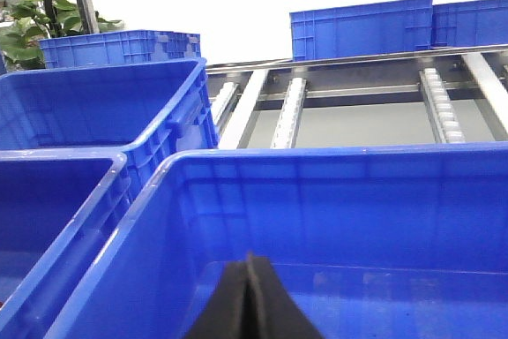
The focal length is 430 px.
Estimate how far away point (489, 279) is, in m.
0.472
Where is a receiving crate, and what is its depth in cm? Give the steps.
Position in the image: (393, 26)
Endpoints: (292, 37), (431, 23)
Span in pixels = sqrt((431 - 292)^2 + (37 - 23)^2) = 140 px
Real span: about 41.8 cm
Distance = focal length * real span / span in pixels = 430 * 41.8 / 140 = 128.4 cm
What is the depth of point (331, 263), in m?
0.517
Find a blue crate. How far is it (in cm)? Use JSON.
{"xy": [393, 244], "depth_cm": 48.2}
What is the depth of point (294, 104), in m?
0.970
